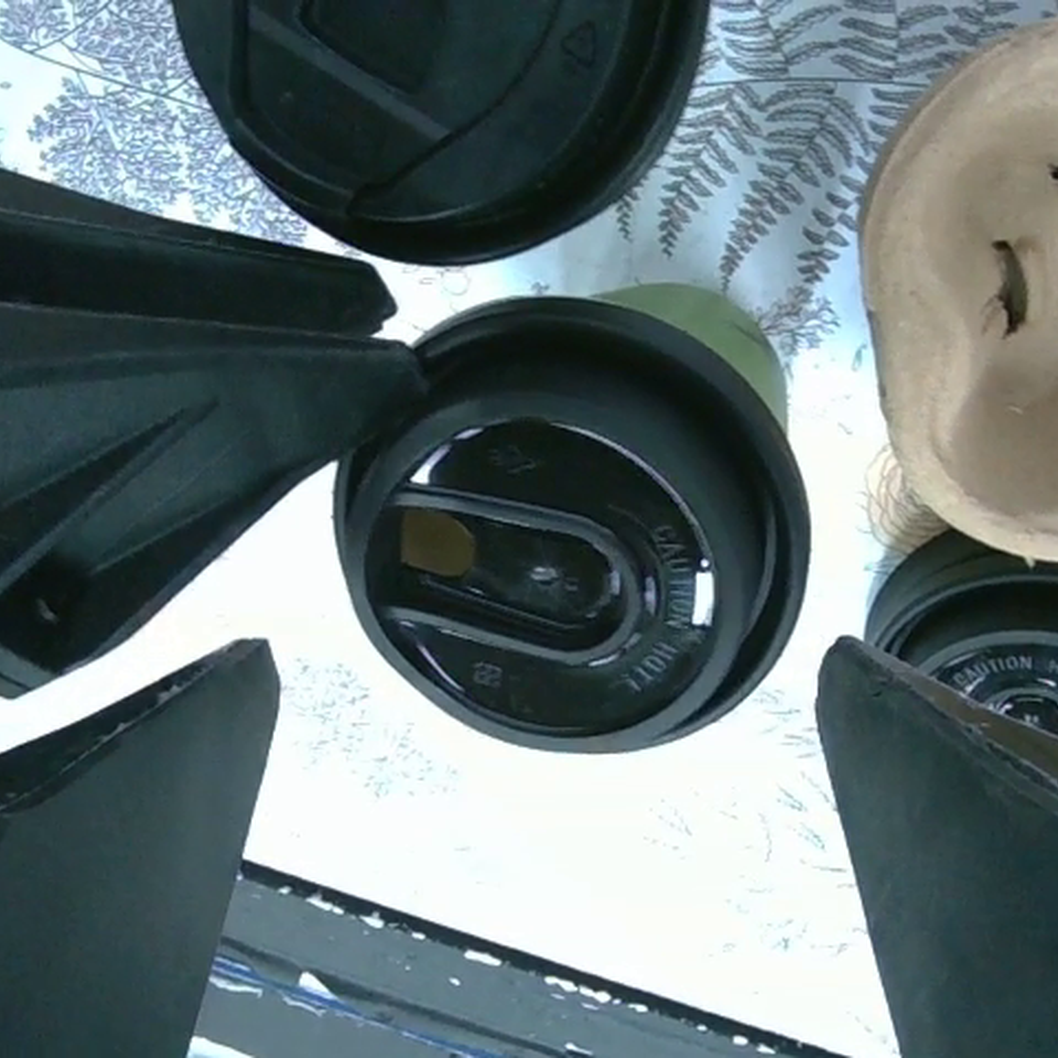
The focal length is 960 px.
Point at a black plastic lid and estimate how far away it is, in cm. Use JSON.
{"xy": [444, 122], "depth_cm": 14.1}
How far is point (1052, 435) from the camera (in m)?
0.217
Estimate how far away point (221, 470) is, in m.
0.155
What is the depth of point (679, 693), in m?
0.167
